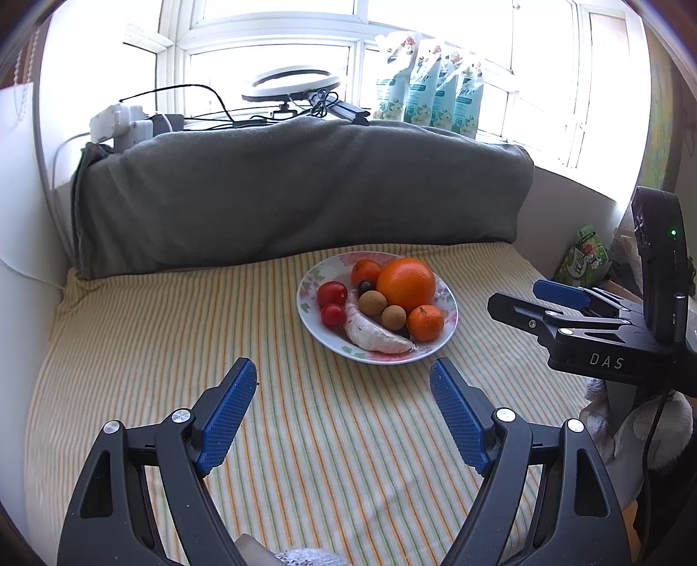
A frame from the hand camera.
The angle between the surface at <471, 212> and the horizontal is 84 deg.
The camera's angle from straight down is 52 deg.
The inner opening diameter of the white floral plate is 16.4cm.
